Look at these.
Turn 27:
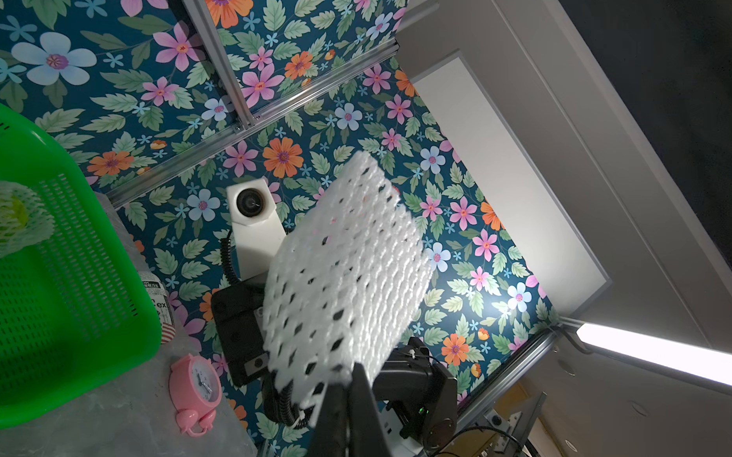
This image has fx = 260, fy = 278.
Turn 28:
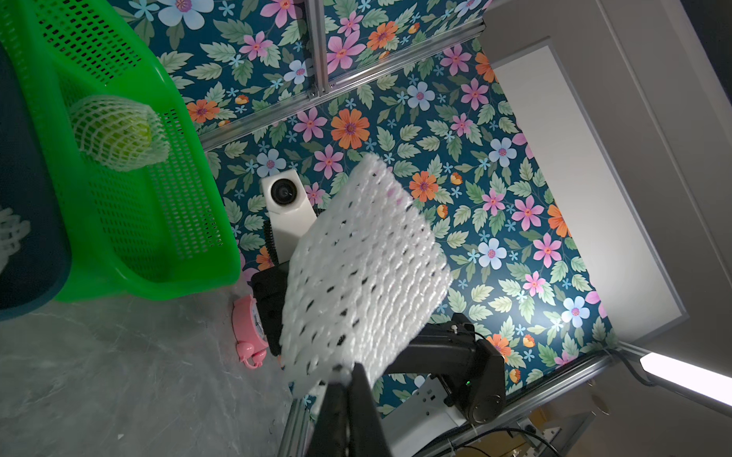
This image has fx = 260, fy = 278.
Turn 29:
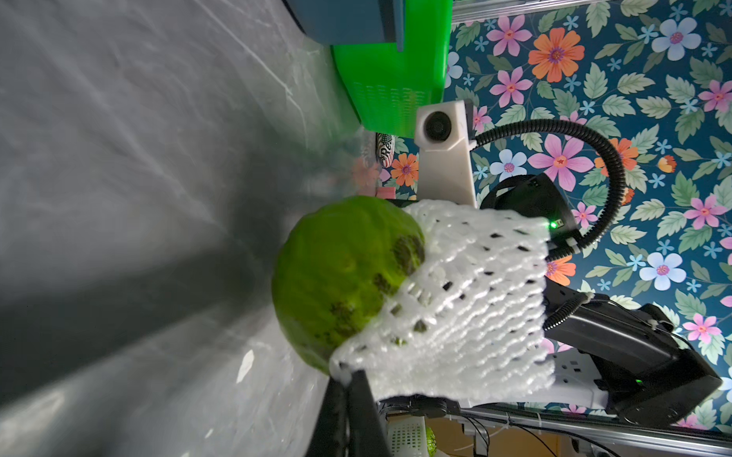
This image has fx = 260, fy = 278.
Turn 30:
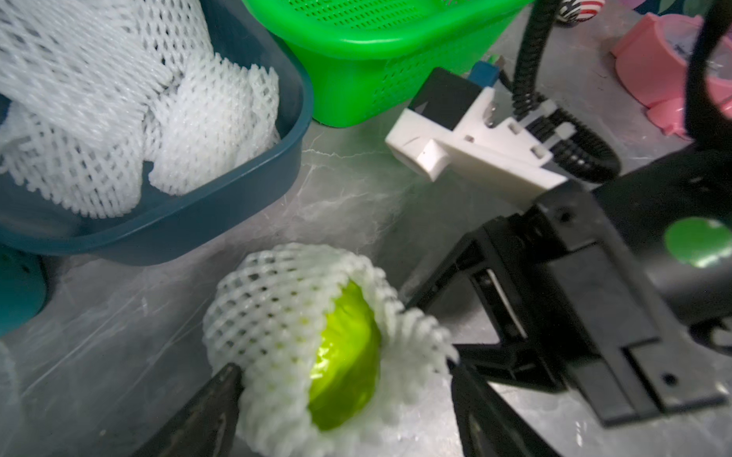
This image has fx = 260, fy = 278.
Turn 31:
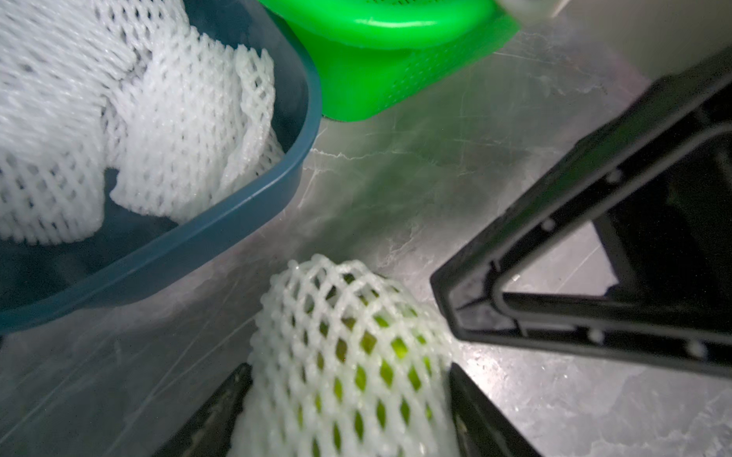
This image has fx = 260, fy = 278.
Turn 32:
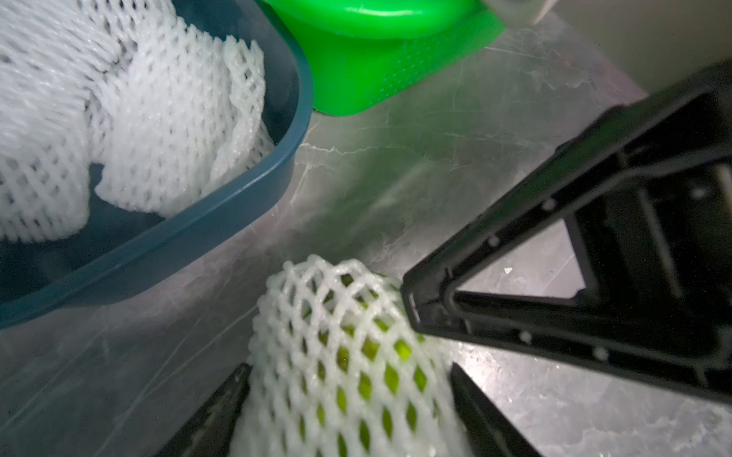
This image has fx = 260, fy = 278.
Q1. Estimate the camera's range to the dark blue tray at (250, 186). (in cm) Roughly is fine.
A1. 10 cm

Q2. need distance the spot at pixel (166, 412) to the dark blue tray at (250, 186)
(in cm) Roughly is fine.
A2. 11 cm

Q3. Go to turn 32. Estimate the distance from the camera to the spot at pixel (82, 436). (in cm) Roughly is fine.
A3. 11 cm

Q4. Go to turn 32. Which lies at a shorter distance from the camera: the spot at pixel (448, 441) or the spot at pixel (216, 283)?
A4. the spot at pixel (448, 441)

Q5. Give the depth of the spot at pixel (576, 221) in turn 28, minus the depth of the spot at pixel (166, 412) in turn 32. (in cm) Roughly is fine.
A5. 78 cm

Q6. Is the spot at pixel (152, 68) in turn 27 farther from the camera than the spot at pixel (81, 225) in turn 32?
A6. yep

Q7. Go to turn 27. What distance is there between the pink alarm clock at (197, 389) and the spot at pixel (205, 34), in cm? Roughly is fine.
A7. 61 cm

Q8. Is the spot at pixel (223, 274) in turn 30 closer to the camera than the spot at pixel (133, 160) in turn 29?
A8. nope

